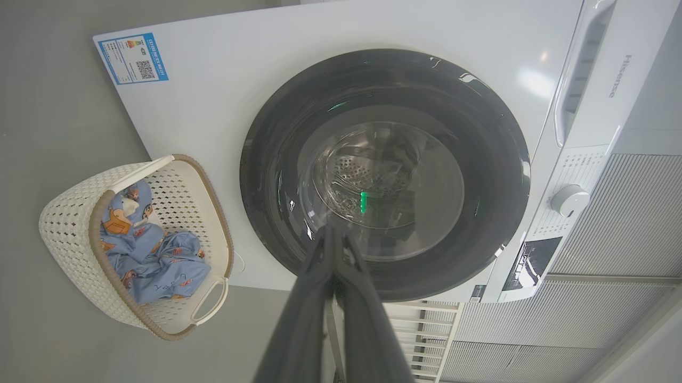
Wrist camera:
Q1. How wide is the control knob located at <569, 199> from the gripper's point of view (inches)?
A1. My estimate is 2.0 inches.

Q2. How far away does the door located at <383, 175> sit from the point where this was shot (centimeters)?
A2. The depth is 48.1 centimeters.

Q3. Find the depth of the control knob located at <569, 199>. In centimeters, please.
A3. Somewhere near 39.5 centimeters.

